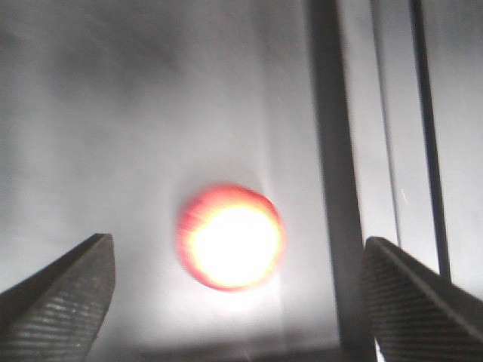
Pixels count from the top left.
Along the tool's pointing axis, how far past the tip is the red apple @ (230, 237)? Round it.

Roughly 5 in.

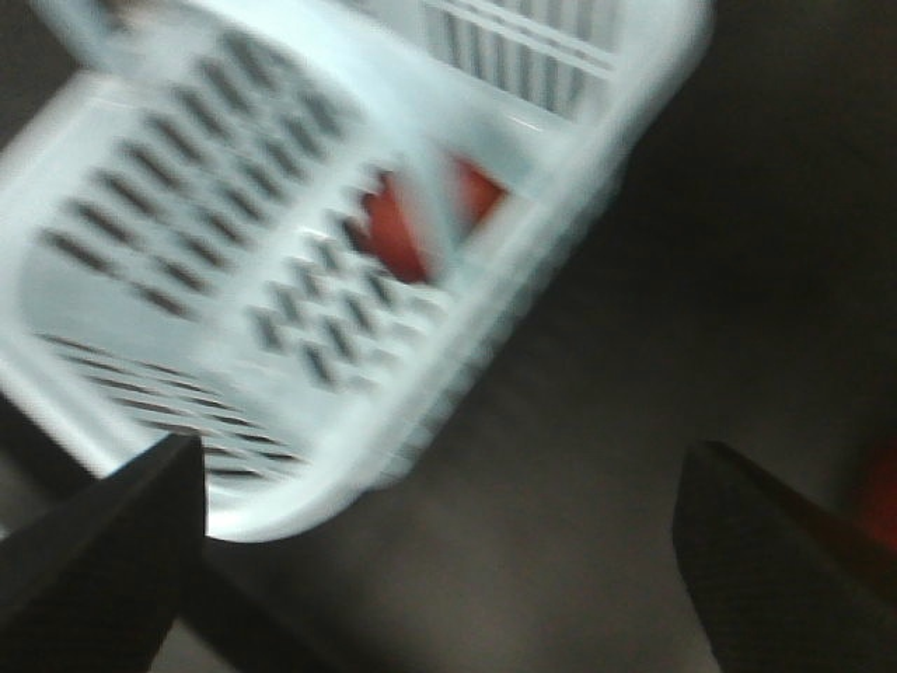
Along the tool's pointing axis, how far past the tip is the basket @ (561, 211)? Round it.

Roughly 6 in.

